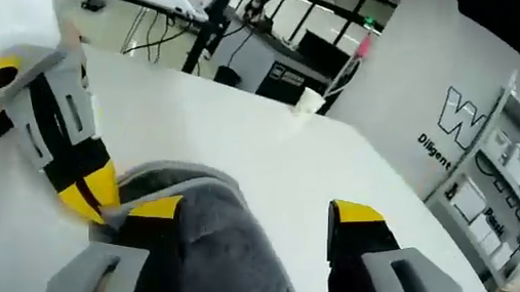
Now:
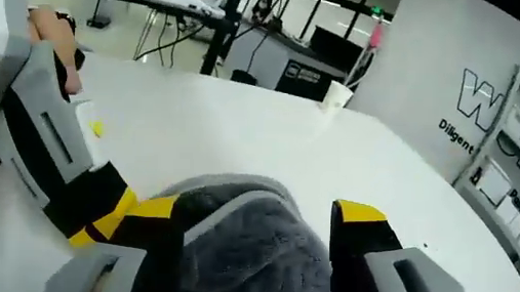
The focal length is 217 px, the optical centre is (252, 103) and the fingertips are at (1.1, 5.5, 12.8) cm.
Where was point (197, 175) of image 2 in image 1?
[159, 159]
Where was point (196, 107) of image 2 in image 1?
[172, 103]
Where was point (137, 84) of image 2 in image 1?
[126, 79]
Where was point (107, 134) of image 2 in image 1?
[102, 119]
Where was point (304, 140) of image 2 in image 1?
[268, 142]
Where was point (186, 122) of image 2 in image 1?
[162, 117]
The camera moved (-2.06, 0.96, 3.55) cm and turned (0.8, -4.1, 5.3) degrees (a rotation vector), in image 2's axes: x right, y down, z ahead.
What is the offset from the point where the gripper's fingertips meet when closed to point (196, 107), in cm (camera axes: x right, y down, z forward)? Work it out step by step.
Match in image 1: (172, 103)
Lens distortion: small
Corrected for the turn = (172, 103) rotated by (-0.8, 4.1, -5.3) degrees = (190, 113)
Shift in x = 190 - 196 = -6 px, too small to triangulate
Estimated depth ≈ 31.5 cm
Right of the camera ≈ -8.4 cm
Down from the camera ≈ 0.6 cm
Offset = (right, down, depth) - fingertips = (-8.4, 0.6, 31.5) - (1.1, 5.5, 12.8) = (-9.5, -4.9, 18.7) cm
Between the fingers? no
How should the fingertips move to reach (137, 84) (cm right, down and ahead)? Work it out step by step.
Match in image 1: (126, 79)
Lens distortion: too large to triangulate
Estimated depth ≈ 29.5 cm
Right of the camera ≈ -17.4 cm
Down from the camera ≈ -2.8 cm
Offset = (right, down, depth) - fingertips = (-17.4, -2.8, 29.5) - (1.1, 5.5, 12.8) = (-18.5, -8.3, 16.7) cm
Between the fingers? no
